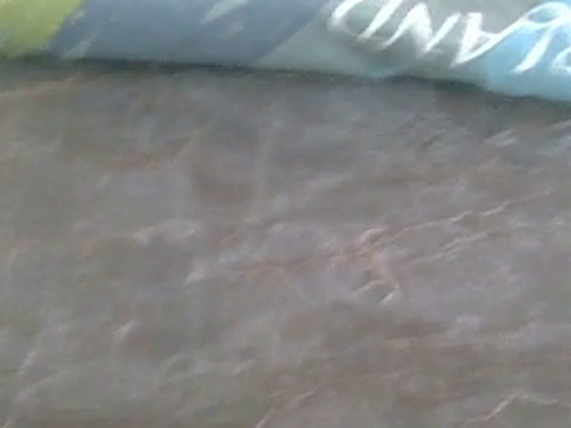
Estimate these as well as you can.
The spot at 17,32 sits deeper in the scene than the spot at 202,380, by 5.7 cm.
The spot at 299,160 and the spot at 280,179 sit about 0.8 cm from each other.
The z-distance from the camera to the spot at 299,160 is 22.5 cm.
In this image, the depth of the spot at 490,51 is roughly 22.2 cm.
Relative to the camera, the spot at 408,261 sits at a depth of 20.3 cm.
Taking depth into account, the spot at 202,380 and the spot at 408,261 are 5.8 cm apart.
